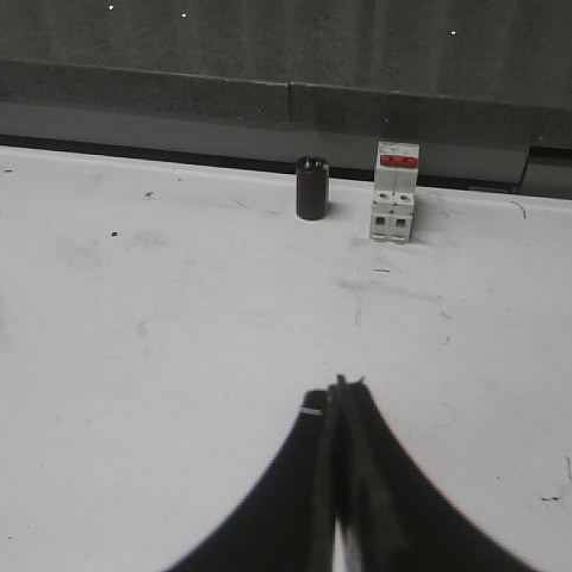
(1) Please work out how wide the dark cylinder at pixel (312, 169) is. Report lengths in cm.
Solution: 2.8cm.
